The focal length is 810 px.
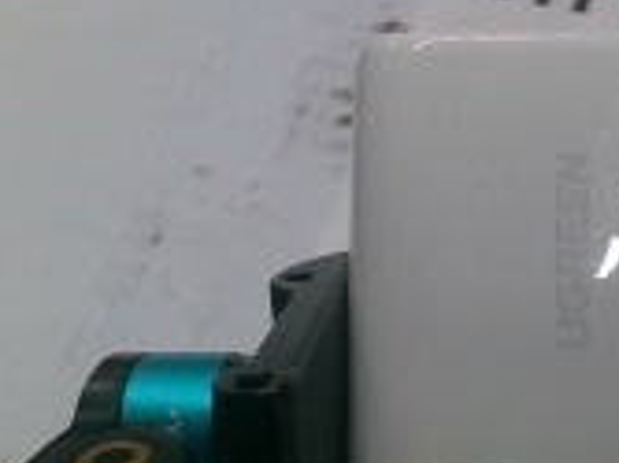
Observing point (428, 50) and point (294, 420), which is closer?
point (294, 420)

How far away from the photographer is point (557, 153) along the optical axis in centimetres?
9.0

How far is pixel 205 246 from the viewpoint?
0.318 m

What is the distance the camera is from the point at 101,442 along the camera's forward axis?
7.7cm

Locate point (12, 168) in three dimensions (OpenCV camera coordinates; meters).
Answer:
(-0.116, -0.024, 0.360)

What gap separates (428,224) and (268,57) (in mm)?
267

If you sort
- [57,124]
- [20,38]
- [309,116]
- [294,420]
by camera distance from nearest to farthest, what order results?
[294,420]
[309,116]
[57,124]
[20,38]

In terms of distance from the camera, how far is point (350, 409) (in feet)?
0.302

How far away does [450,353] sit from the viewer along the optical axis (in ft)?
0.290

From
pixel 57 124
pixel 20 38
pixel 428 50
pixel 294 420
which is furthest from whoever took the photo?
pixel 20 38

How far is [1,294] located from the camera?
0.335 m

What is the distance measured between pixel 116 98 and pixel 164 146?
0.035 meters

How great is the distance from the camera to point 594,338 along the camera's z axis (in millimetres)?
85

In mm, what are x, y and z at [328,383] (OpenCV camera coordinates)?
(2, 16, 86)

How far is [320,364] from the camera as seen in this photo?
8.3 centimetres

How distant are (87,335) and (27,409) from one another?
0.107 ft

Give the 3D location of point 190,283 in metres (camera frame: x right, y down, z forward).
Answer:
(-0.042, 0.020, 0.313)

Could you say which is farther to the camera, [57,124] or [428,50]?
[57,124]

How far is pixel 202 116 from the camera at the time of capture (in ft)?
1.132

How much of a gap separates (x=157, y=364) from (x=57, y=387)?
0.767ft

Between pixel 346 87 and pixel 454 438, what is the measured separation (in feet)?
0.843

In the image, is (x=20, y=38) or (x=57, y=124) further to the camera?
(x=20, y=38)

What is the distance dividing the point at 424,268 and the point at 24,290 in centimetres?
27.0
